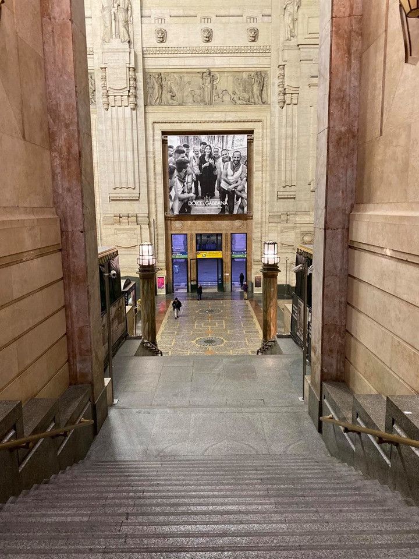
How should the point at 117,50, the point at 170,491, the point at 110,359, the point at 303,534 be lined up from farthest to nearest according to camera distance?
the point at 117,50
the point at 110,359
the point at 170,491
the point at 303,534

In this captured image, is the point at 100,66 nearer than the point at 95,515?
No

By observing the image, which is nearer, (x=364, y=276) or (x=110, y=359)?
(x=364, y=276)

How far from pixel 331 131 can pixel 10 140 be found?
390 cm

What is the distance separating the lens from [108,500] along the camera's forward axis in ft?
9.97

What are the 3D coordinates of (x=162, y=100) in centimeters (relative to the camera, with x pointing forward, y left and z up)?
(2095, 244, 932)

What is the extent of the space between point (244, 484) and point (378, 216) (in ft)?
10.2

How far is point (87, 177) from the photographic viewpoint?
550cm

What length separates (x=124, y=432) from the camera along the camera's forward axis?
231 inches

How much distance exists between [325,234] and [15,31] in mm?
4385

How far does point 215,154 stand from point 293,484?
19.9 metres

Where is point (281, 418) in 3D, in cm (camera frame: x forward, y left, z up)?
(620, -111, -215)

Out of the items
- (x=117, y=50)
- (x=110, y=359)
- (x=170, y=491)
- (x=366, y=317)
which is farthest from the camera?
(x=117, y=50)

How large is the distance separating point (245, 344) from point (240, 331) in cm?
154

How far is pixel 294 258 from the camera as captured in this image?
2175 centimetres

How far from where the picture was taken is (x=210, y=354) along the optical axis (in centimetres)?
1312

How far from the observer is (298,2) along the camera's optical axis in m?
19.5

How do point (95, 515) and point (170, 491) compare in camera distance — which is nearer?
point (95, 515)

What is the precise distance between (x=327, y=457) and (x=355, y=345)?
4.87 feet

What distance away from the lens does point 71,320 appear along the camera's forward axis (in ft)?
18.3

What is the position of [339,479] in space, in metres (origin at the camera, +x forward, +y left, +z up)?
(3.79, -1.22, -1.88)

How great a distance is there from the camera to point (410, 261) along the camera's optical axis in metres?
3.77

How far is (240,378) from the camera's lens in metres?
7.80
